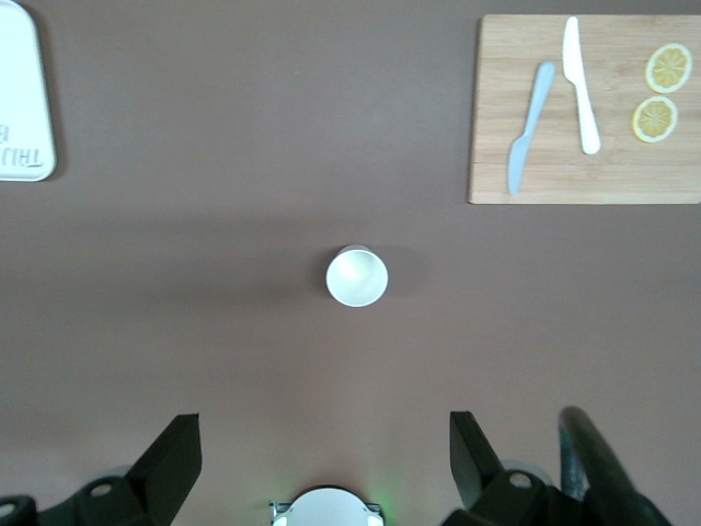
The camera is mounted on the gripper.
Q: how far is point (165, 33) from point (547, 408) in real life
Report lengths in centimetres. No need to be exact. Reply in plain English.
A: Between point (547, 408) and point (165, 33), the distance is 79cm.
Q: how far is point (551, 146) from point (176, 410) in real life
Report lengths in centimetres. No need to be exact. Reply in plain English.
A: Between point (176, 410) and point (551, 146), the distance is 69cm.
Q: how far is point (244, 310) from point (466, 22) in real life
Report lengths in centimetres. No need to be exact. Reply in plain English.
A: Between point (466, 22) and point (244, 310), the distance is 50cm.
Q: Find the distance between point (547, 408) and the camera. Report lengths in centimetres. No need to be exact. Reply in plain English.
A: Point (547, 408) sits 69cm from the camera.
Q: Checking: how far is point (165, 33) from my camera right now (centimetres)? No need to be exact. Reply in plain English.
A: Point (165, 33) has a depth from the camera of 54cm.
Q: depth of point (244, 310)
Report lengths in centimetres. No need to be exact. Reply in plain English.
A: Point (244, 310) has a depth from the camera of 64cm.
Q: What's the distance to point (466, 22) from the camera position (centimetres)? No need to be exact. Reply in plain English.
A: The distance between the camera and point (466, 22) comes out to 54cm.
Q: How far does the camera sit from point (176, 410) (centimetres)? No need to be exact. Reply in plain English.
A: Seen from the camera, point (176, 410) lies at a depth of 68cm.
